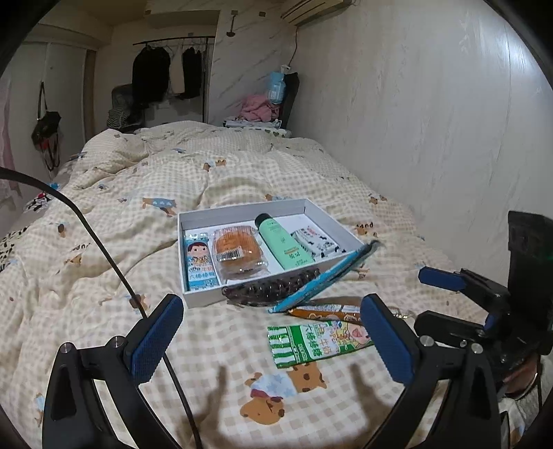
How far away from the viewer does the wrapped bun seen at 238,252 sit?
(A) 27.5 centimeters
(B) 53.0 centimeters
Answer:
A
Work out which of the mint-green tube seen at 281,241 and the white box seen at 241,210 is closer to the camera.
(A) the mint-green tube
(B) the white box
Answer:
A
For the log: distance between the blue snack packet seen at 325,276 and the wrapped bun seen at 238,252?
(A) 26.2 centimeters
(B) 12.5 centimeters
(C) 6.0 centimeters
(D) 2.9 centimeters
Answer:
B
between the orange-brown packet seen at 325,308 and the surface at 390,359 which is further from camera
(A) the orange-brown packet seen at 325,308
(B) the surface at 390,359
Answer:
A
